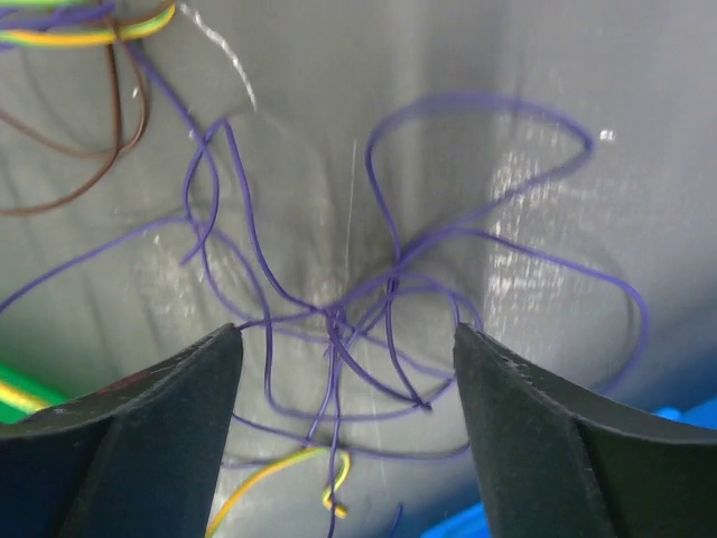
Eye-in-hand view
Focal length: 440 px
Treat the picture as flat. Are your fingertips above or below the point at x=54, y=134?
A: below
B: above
A: below

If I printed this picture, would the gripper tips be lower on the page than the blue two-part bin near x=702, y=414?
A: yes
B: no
B: no

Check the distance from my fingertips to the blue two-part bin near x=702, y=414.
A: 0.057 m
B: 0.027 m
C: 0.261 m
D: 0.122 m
D: 0.122 m

